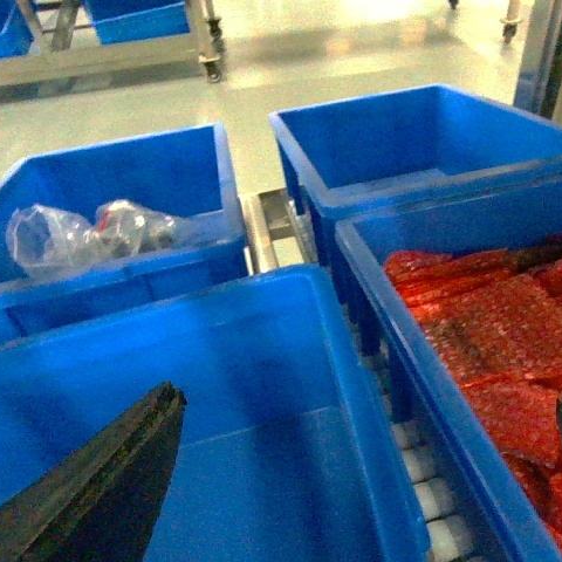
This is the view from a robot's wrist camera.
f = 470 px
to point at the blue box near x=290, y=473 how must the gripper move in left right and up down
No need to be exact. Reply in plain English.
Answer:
For a straight-on approach to the blue box near x=290, y=473, shift the end effector 5 cm to the left and 28 cm down.
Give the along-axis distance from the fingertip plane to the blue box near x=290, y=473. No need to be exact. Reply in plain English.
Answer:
Measured along the approach axis, the fingertips are short of the blue box near x=290, y=473 by 20 cm.
